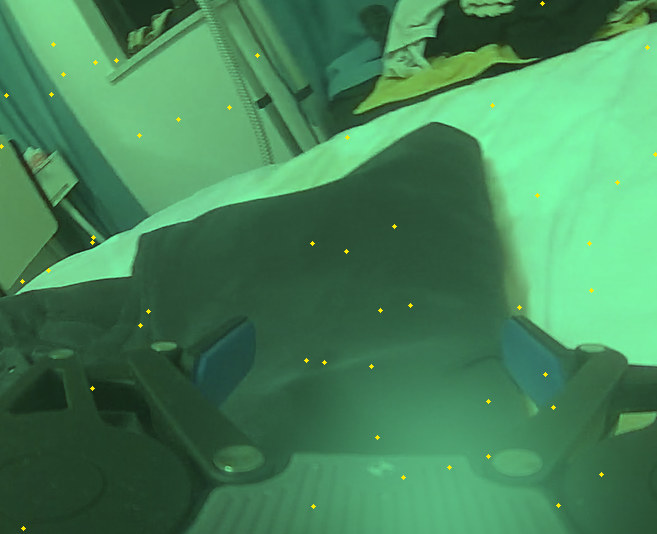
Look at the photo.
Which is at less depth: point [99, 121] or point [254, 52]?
Point [254, 52].
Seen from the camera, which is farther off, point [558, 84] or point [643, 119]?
Point [558, 84] is deeper.
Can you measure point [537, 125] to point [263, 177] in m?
I get 0.286 m.
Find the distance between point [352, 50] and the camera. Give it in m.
Roughly 1.247 m.
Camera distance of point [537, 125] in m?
Close to 0.324 m.
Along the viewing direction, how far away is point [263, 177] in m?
Approximately 0.494 m.
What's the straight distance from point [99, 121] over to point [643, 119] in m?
Just about 1.857 m.
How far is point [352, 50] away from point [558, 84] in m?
Around 1.023 m, point to point.
